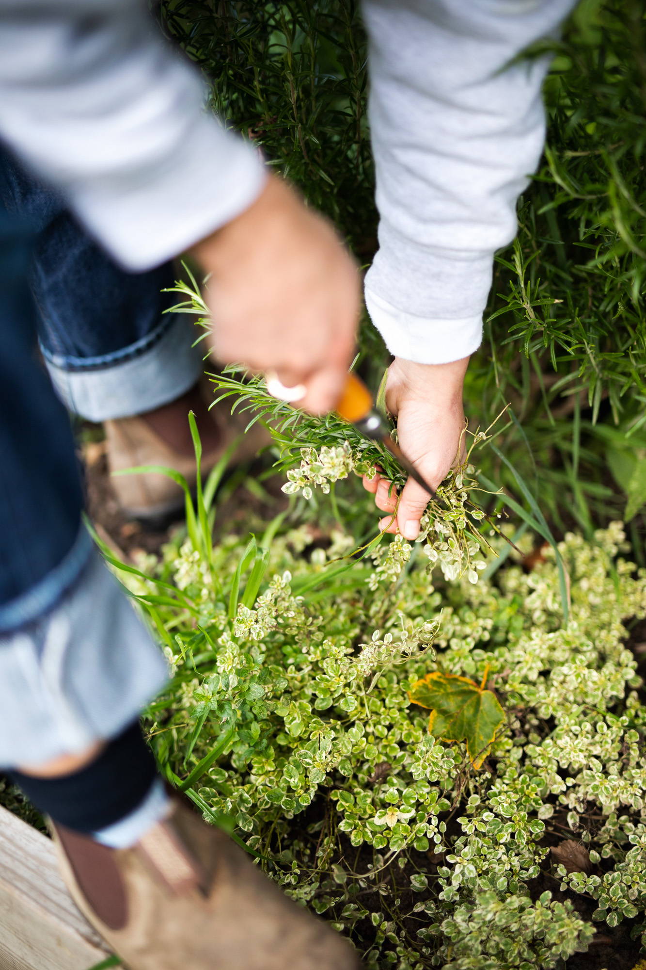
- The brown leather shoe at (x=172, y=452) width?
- 4.4in
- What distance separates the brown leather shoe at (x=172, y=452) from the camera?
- 39.1in
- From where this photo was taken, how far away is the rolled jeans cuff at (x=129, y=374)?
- 34.8in
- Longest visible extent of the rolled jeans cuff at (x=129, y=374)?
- 6.1in
